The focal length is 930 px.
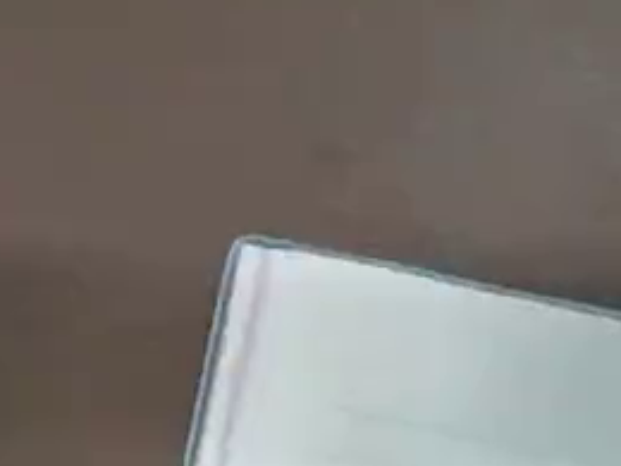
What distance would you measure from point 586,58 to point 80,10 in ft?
0.27

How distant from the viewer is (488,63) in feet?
0.51

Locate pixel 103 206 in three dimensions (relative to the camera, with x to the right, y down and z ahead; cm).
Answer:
(-3.3, -0.4, 14.6)

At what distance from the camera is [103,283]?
0.15m

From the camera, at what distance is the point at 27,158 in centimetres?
14.5

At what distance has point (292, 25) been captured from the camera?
150 mm

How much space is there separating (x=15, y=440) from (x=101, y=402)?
15mm

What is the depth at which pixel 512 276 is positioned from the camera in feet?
0.51

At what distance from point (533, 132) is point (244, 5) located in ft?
0.17

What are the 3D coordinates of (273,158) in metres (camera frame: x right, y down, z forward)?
(-0.006, -0.012, 0.150)

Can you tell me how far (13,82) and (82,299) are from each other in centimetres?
3.7

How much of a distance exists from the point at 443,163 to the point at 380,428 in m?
0.04

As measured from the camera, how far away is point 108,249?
0.15m

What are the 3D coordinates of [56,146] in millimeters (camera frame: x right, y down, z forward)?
(-41, -14, 145)

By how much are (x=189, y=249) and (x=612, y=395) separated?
0.222ft

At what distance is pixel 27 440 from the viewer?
144 mm

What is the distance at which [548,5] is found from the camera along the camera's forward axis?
0.16m

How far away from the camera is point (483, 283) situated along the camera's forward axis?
0.495ft
